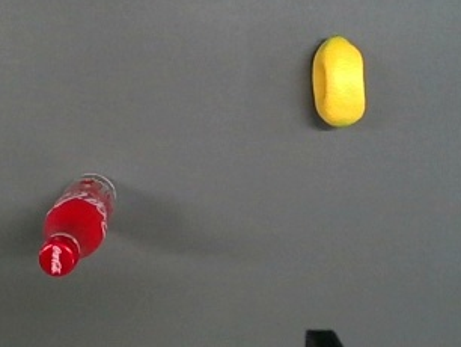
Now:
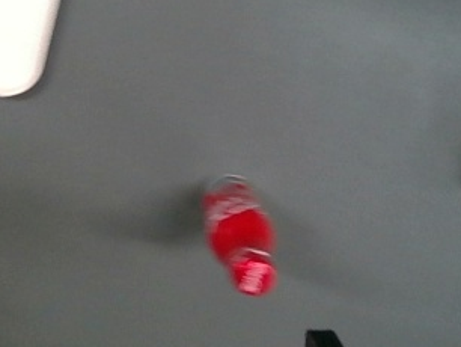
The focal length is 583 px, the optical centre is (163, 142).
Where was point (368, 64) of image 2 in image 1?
[178, 37]
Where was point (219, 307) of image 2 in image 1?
[115, 300]
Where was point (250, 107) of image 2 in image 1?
[84, 107]
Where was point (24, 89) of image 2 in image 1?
out of view
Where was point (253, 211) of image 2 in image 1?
[80, 201]
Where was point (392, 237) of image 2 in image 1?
[255, 191]
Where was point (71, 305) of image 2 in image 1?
out of view
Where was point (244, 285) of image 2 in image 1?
[52, 268]
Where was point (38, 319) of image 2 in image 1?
out of view
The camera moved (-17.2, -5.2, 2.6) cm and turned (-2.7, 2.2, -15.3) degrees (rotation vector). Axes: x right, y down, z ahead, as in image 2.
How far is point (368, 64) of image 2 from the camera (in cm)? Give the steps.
Match in image 1: (178, 37)
Lens distortion: small
With the camera's turn undone = (178, 37) rotated by (2.7, -2.2, 15.3) degrees = (187, 14)
Disparity in x = 187 - 368 = -181 px
Pixels from centre = 187 - 163 = 24 px
Depth = (focal length · move right - pixels from centre · move ahead) / disparity = (583 · (-17.2) - 24 · 2.6) / (-181) = (-10027.6 - 62.4) / (-181) = -10090 / (-181) = 55.7 cm
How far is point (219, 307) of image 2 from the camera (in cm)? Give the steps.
Match in image 1: (115, 300)
Lens distortion: small
With the camera's turn undone = (115, 300) rotated by (2.7, -2.2, 15.3) degrees = (57, 251)
Disparity in x = 57 - 219 = -162 px
Pixels from centre = 57 - 163 = -106 px
Depth = (focal length · move right - pixels from centre · move ahead) / disparity = (583 · (-17.2) - (-106) · 2.6) / (-162) = (-10027.6 - (-275.6)) / (-162) = -9752 / (-162) = 60.2 cm
